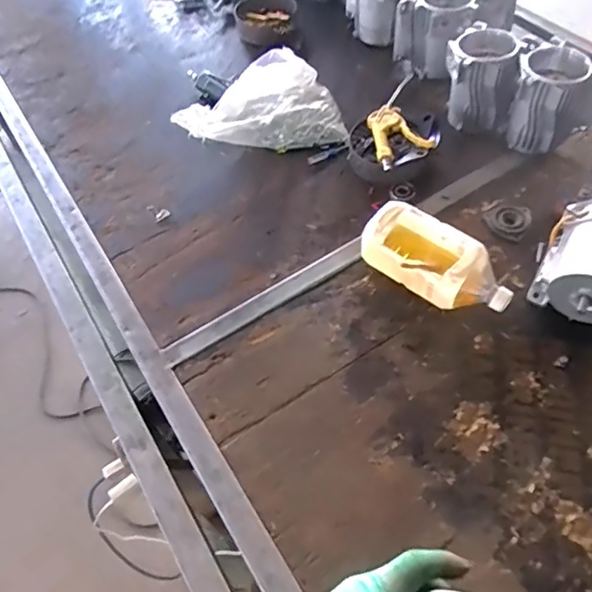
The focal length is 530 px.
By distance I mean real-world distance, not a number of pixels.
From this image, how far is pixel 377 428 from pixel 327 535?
0.136 meters

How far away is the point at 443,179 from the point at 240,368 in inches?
20.50

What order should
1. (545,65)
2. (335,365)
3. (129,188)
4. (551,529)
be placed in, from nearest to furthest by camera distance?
(551,529) → (335,365) → (545,65) → (129,188)

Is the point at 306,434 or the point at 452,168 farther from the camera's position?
the point at 452,168

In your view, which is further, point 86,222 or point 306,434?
point 86,222

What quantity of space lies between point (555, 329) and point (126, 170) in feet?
2.387

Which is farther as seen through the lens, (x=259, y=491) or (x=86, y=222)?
(x=86, y=222)

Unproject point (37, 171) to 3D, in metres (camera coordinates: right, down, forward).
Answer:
(-0.459, -0.222, 0.945)

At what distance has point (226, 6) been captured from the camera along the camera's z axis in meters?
1.177

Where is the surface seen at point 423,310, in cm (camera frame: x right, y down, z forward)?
(17.6, 2.0, 73.4)

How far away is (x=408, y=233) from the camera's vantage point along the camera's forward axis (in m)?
0.734

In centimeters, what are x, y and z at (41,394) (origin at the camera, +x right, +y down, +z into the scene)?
(-81.5, 31.5, 170.6)

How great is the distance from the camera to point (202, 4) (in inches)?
47.39

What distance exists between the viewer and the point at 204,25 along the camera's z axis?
1.162 m

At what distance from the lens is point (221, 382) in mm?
698

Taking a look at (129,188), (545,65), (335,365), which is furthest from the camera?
(129,188)

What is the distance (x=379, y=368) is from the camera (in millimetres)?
691

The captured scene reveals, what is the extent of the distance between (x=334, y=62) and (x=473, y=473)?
2.676 feet

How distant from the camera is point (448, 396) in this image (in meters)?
0.663

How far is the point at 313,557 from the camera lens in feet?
1.867

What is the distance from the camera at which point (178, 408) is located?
26.76 inches

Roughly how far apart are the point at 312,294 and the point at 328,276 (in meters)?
0.038

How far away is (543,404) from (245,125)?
2.065 ft
